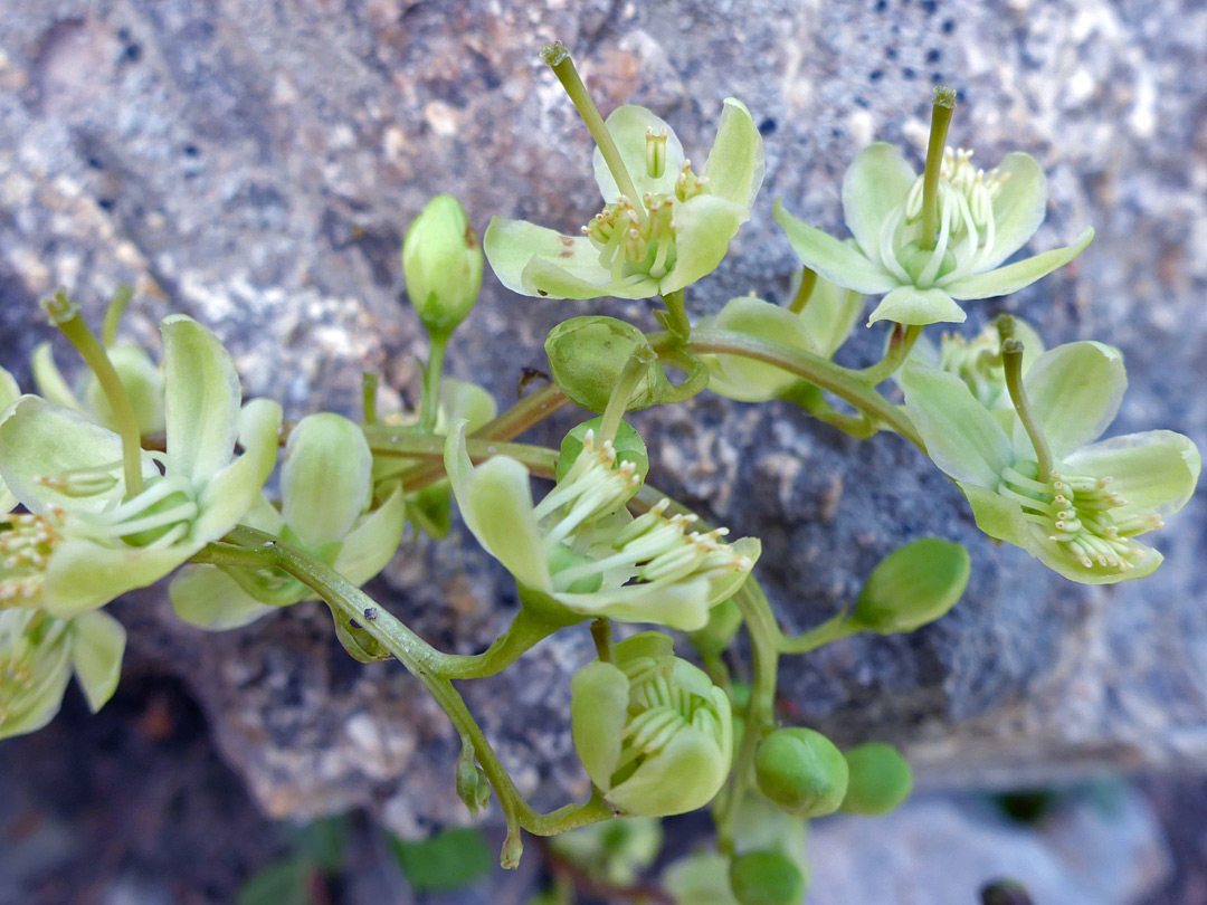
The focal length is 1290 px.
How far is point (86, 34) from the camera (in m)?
0.11
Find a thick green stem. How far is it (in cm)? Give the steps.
Pixel: (418, 664)
Edge pixels: (240, 526), (570, 827)
Size in pixels = sqrt((570 - 240)^2 + (827 - 526)^2) = 447 px
Physical size: about 2.8 cm
Depth = focal length * physical size / size in pixels = 1290 * 2.8 / 447 = 8.1 cm
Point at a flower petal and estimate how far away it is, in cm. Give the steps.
Pixel: (553, 263)
Edge pixels: (482, 240), (657, 293)
Size in pixels = sqrt((657 - 482)^2 + (293 - 240)^2) = 183 px
Physical size: about 1.3 cm
Depth = focal length * physical size / size in pixels = 1290 * 1.3 / 183 = 9.2 cm
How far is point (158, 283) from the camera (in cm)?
11.4
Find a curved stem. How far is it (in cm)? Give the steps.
Pixel: (810, 373)
Edge pixels: (699, 330), (923, 443)
Size in pixels = sqrt((923 - 699)^2 + (443 - 330)^2) = 251 px
Physical size: about 1.7 cm
Depth = focal length * physical size / size in pixels = 1290 * 1.7 / 251 = 8.7 cm
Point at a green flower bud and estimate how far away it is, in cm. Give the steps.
Pixel: (650, 727)
Edge pixels: (615, 650), (692, 810)
Size in pixels = sqrt((692 - 615)^2 + (810 - 650)^2) = 178 px
Physical size: about 1.1 cm
Depth = focal length * physical size / size in pixels = 1290 * 1.1 / 178 = 8.0 cm
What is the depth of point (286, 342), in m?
0.11
